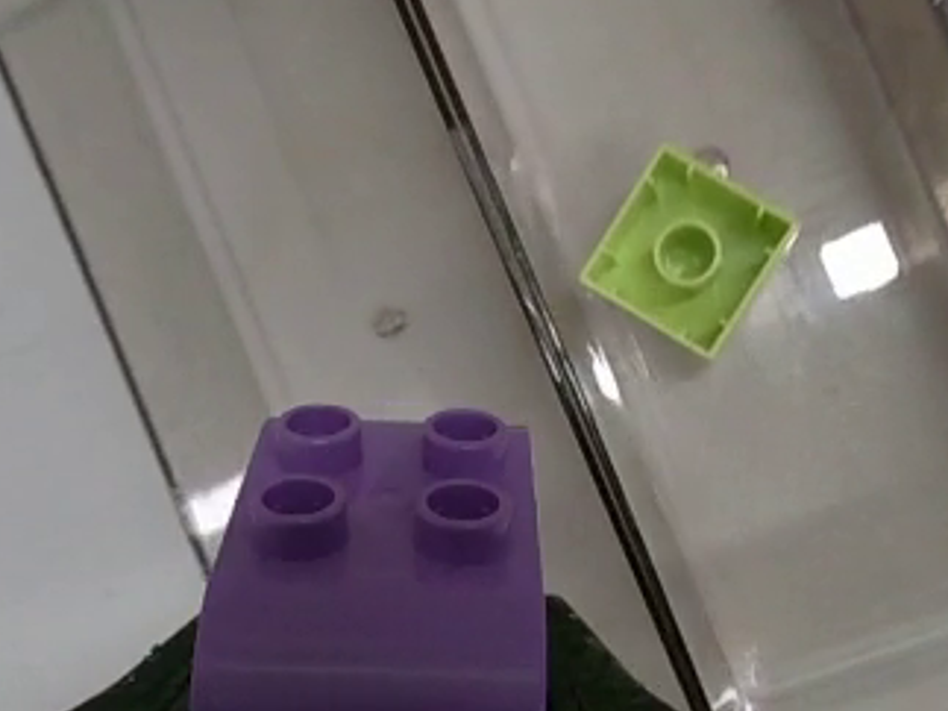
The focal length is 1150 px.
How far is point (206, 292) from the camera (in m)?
0.278
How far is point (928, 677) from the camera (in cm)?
24.6
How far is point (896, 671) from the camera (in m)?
0.247
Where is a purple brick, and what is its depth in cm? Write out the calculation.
Position in the image: (362, 653)
Edges: (198, 639), (544, 639)
Size in pixels = 544 - 198 = 346 px
Real size ≈ 3.2 cm
Distance = focal length * real size / size in pixels = 1150 * 3.2 / 346 = 10.6 cm
